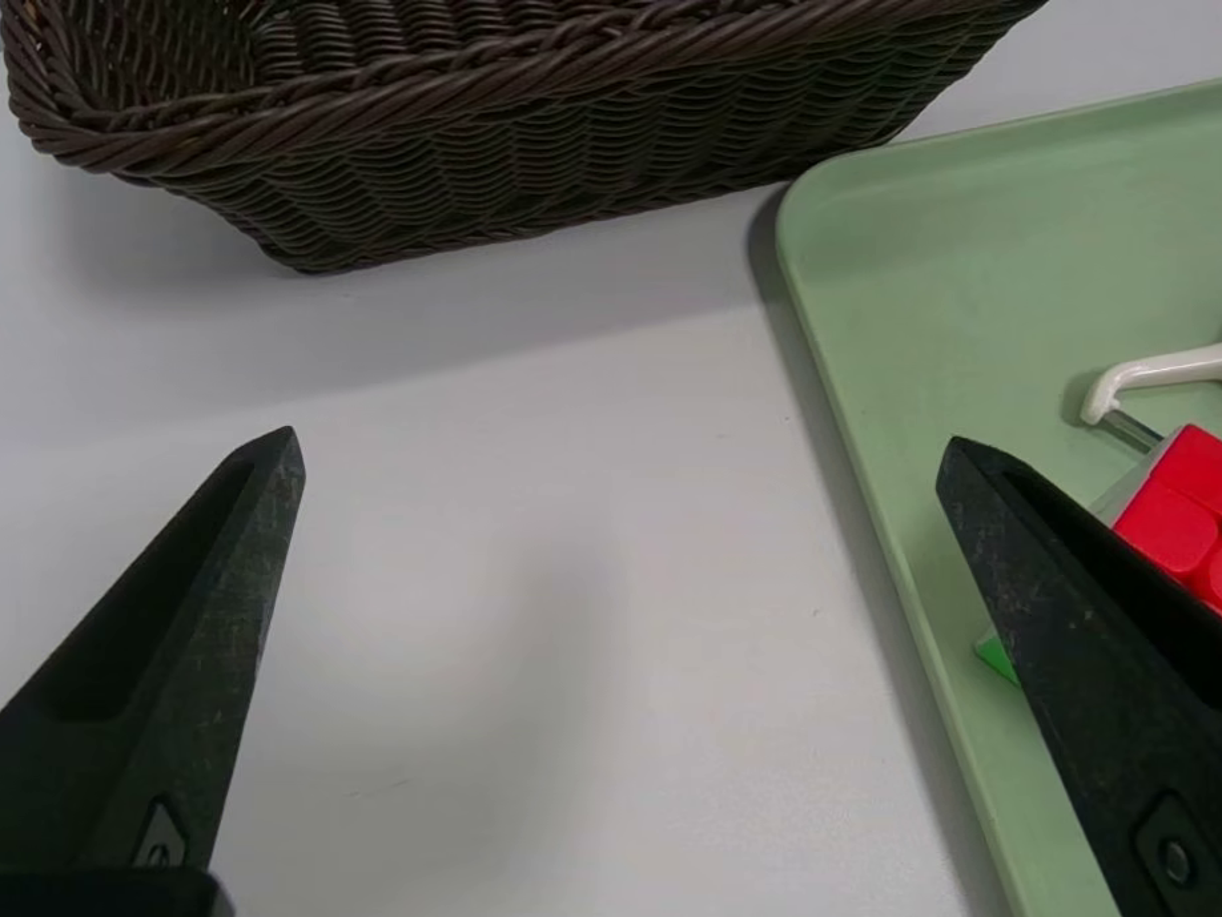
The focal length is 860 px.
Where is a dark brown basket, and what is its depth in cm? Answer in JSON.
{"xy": [389, 128], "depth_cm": 21.2}
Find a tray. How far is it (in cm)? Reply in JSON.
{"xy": [1028, 250], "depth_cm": 28.4}
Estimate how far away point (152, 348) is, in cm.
30.5
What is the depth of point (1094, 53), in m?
0.32
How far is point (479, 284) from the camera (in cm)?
30.3
